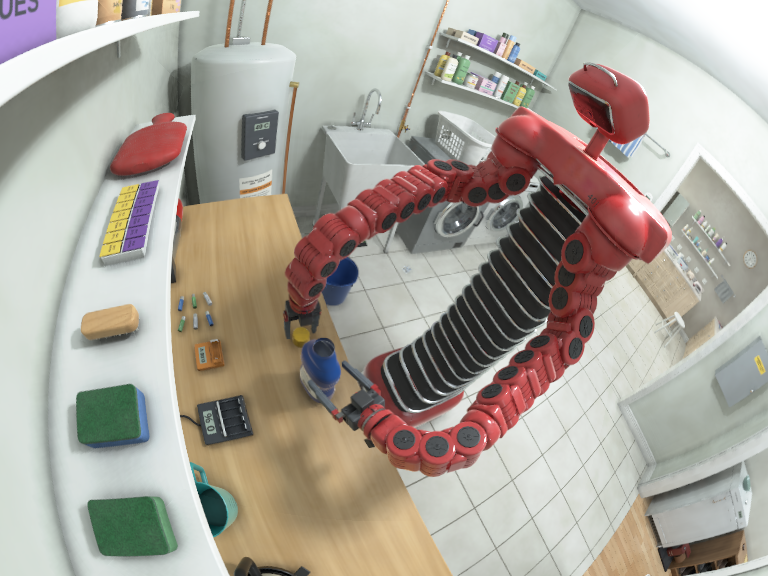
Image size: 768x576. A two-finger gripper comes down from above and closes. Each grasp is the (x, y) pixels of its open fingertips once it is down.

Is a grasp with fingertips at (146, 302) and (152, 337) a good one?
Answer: No

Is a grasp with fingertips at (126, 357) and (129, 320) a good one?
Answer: No

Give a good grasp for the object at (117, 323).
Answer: [[131, 346], [137, 306]]

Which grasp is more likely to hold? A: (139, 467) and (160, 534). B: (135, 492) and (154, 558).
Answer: B

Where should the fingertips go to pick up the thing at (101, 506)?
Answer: [[125, 489], [146, 562]]

